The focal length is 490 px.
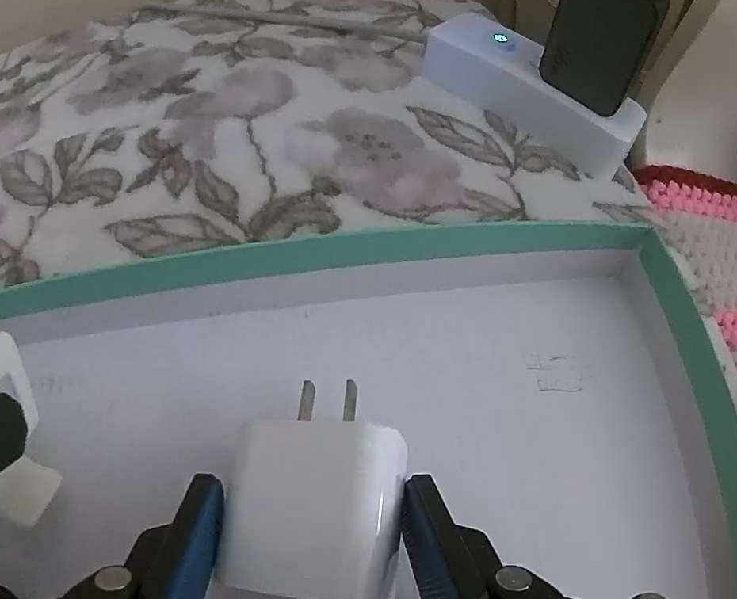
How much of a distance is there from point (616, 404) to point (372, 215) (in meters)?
0.12

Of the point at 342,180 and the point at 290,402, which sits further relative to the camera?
the point at 342,180

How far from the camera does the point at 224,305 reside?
0.16m

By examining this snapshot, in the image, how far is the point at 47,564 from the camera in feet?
0.36

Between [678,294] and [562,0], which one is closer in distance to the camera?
[678,294]

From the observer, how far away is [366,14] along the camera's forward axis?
295 mm

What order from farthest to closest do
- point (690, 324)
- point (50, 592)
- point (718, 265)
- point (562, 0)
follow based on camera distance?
1. point (718, 265)
2. point (562, 0)
3. point (690, 324)
4. point (50, 592)

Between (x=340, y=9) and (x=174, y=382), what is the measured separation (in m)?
0.28

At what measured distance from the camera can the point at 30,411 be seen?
118 mm

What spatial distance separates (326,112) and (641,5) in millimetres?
156

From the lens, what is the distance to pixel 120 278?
0.454 ft

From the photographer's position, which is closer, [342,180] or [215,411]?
[215,411]

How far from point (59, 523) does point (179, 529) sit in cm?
7.1

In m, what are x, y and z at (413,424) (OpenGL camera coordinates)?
(0.014, -0.038, -0.145)

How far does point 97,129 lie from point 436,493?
0.24 m

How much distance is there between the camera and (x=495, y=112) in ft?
0.77

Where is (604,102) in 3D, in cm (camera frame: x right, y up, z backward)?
(11.1, 9.3, -19.5)

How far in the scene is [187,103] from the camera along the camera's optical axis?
0.23 meters

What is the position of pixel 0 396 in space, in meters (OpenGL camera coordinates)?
(-0.095, -0.023, -0.098)

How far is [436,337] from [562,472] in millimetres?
61

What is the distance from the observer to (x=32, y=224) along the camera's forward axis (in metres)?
0.18

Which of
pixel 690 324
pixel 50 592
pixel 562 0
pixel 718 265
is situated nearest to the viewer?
pixel 50 592

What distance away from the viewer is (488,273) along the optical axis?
6.64 inches
